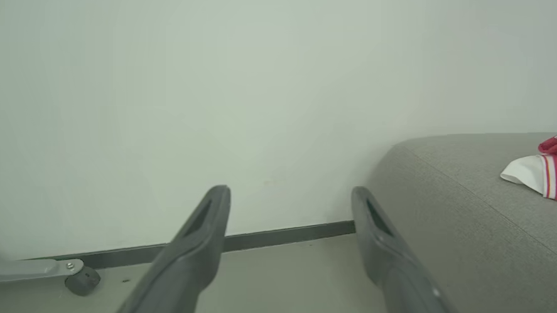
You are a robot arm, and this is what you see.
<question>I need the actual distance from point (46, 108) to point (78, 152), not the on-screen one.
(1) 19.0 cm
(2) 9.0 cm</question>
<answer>2</answer>
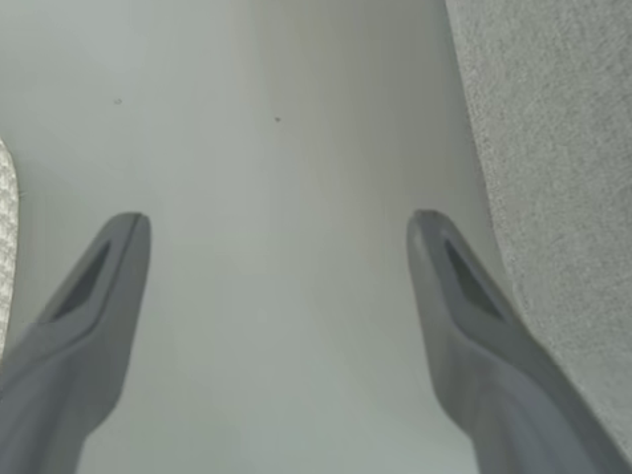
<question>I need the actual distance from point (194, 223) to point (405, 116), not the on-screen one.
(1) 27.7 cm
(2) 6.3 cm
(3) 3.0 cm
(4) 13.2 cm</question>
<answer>4</answer>
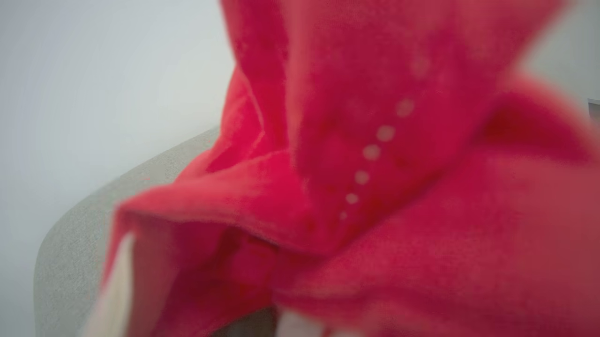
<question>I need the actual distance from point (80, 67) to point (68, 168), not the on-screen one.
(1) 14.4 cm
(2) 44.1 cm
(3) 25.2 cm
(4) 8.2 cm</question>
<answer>1</answer>
